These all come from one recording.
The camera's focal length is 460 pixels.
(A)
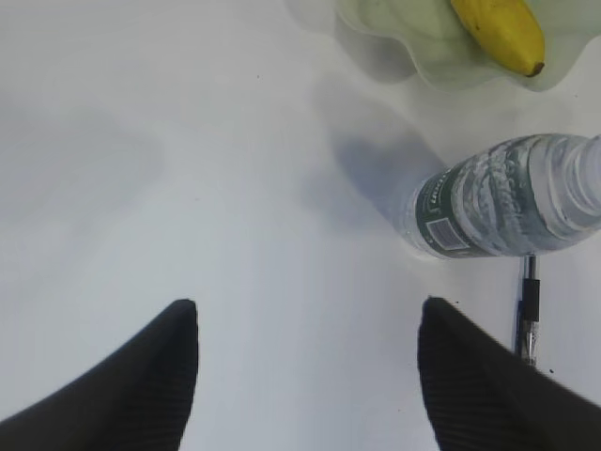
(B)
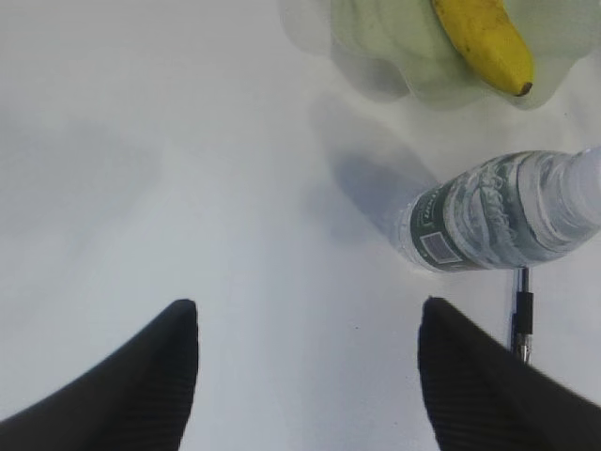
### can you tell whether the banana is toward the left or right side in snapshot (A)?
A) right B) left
A)

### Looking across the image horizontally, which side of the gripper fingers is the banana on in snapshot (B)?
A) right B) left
A)

